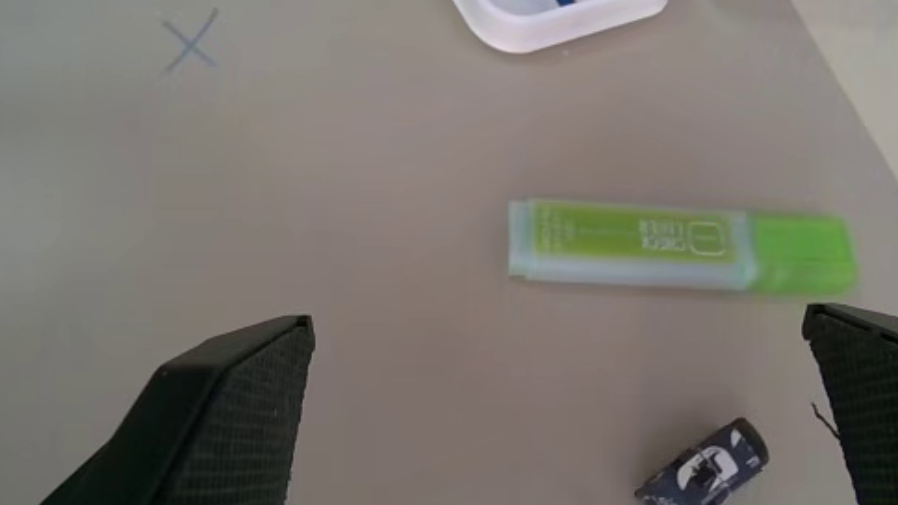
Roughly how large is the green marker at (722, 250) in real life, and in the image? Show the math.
True span ≈ 12.5 cm
Edge pixels: (511, 238), (853, 258)
Span in the image = √((853 - 511)² + (258 - 238)²) = 343 px
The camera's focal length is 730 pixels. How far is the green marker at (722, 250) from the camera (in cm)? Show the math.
Depth = focal length × true span / span in the image = 730 × 12.5 / 343 = 26.6 cm
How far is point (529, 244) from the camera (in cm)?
24.9
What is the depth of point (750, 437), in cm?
22.3
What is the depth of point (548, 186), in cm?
26.6
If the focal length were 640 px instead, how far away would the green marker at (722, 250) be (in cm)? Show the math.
Depth = focal length × true span / span in the image = 640 × 12.5 / 343 = 23.3 cm
